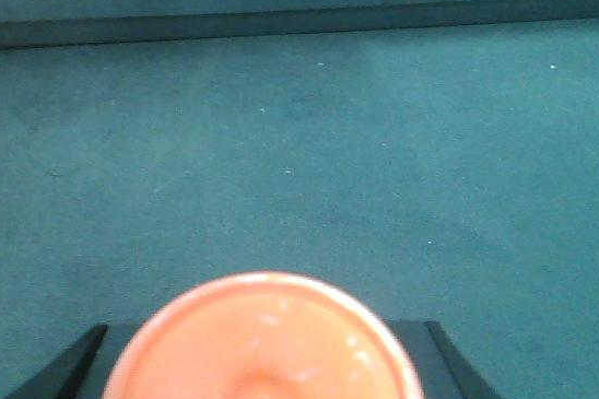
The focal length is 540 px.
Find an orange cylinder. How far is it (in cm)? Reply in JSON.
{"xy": [266, 382], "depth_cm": 8.6}
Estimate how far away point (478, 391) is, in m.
0.091
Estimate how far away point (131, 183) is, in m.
0.606
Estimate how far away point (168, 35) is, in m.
0.760
